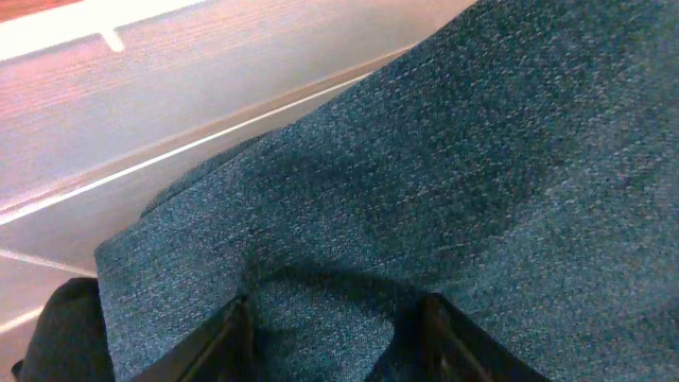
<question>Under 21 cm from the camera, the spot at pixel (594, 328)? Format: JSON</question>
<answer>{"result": true}</answer>
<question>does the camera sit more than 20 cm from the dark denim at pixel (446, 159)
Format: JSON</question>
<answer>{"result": false}</answer>
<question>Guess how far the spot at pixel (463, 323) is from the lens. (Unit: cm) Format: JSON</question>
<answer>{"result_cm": 7.5}</answer>
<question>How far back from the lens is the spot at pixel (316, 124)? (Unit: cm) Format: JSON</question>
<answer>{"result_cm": 9.4}</answer>
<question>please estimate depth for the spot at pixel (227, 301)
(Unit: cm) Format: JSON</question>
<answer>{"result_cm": 9.4}</answer>
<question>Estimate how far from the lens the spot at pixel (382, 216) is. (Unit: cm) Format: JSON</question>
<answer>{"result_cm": 9.2}</answer>
